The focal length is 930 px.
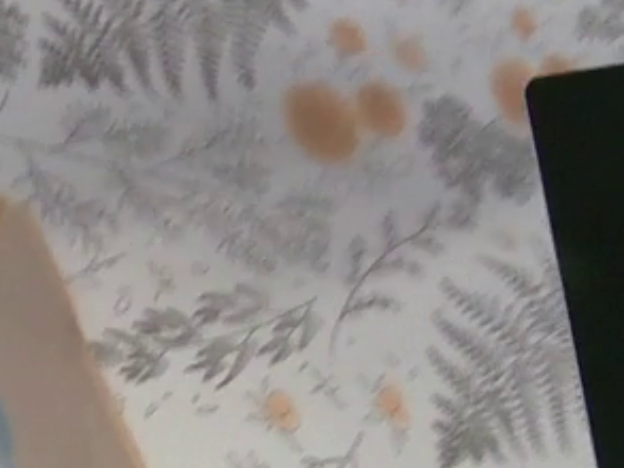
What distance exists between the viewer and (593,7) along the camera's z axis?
0.61 meters

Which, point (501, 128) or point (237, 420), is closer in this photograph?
point (237, 420)

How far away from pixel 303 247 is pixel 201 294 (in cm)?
6.0

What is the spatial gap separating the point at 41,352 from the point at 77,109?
10.3cm

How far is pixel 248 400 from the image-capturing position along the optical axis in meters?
0.36

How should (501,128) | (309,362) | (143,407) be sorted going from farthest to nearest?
(501,128)
(309,362)
(143,407)

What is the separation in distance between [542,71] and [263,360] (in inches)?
10.77

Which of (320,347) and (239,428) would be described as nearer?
(239,428)

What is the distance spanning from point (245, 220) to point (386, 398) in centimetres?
9.6

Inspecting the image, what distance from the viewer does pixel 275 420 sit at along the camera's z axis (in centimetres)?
36.3

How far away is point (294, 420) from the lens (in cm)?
36.8

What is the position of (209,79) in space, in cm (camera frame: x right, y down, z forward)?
(-4.6, -6.7, 40.7)

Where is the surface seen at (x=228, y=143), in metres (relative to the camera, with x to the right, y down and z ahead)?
(-0.037, -0.039, 0.401)

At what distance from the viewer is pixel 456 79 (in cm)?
50.8

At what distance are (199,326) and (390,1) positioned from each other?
0.745 ft

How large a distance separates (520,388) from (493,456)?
1.62 inches

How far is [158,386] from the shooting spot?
336 mm

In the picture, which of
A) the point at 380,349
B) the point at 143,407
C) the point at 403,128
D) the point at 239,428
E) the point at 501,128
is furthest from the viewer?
the point at 501,128

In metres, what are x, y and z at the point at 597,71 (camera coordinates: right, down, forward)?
(0.044, -0.026, 0.163)

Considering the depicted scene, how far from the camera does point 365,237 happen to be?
16.84 inches

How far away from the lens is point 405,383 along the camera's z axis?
0.41 meters

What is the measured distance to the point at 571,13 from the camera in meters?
0.60
